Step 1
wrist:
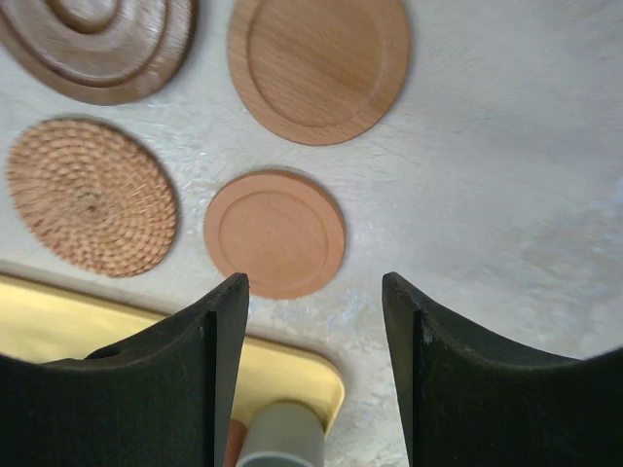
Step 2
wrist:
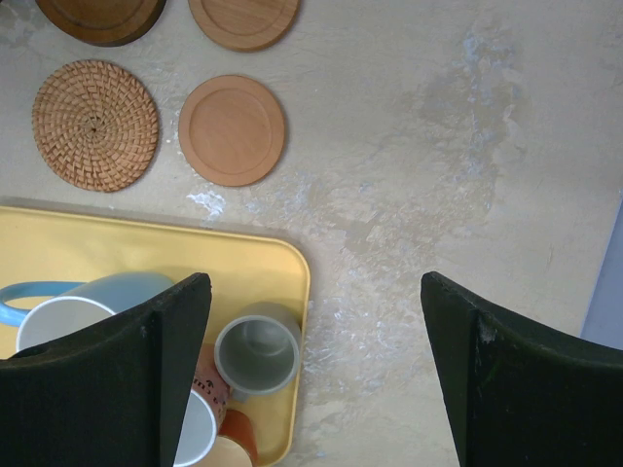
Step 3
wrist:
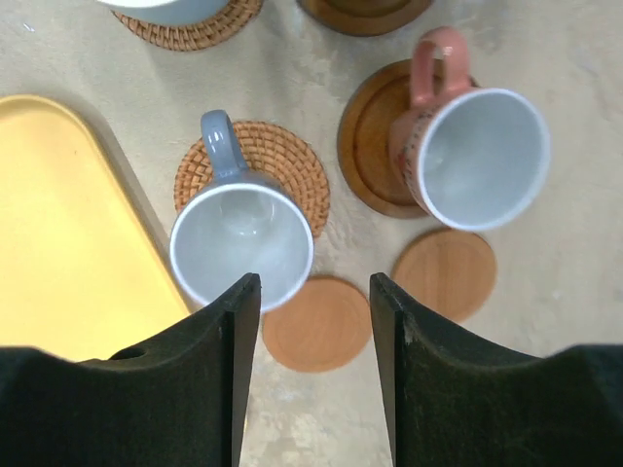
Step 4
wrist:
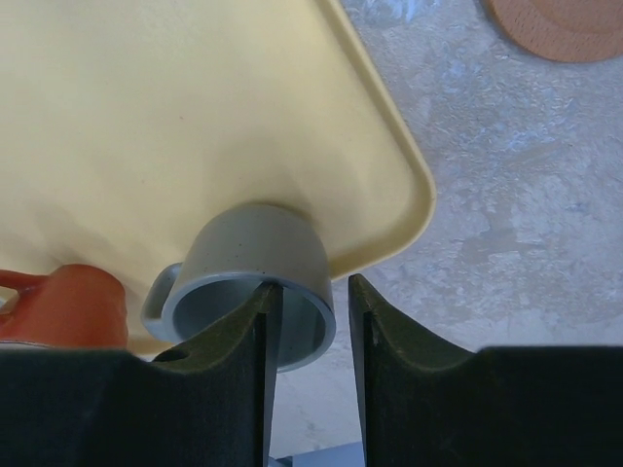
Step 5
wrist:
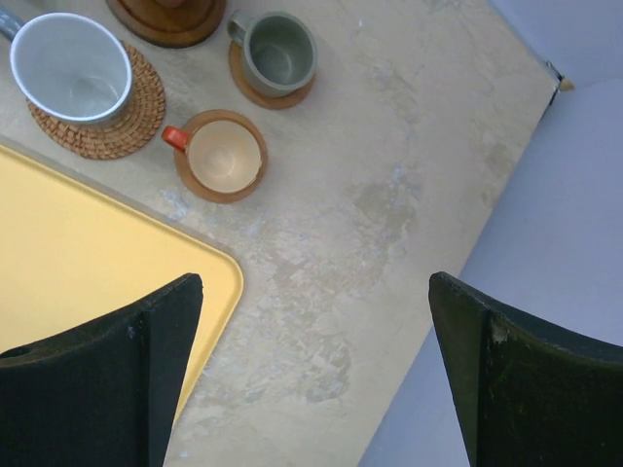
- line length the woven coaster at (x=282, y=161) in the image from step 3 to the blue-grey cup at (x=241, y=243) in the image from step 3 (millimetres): 63
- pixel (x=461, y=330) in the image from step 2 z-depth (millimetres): 109
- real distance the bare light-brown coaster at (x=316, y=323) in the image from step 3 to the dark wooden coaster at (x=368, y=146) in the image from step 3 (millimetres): 145
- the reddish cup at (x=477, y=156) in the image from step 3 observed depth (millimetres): 231
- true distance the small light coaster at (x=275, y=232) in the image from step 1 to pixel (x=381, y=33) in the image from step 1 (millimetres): 123
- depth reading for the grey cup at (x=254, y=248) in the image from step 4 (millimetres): 141
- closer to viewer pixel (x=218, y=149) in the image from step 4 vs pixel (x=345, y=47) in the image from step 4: pixel (x=345, y=47) in the image from step 4
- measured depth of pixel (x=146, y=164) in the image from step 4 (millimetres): 161
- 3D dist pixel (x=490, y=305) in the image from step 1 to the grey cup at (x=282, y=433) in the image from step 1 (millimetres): 176
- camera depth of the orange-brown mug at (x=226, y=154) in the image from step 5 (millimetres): 328
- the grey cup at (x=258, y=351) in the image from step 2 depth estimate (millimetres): 342
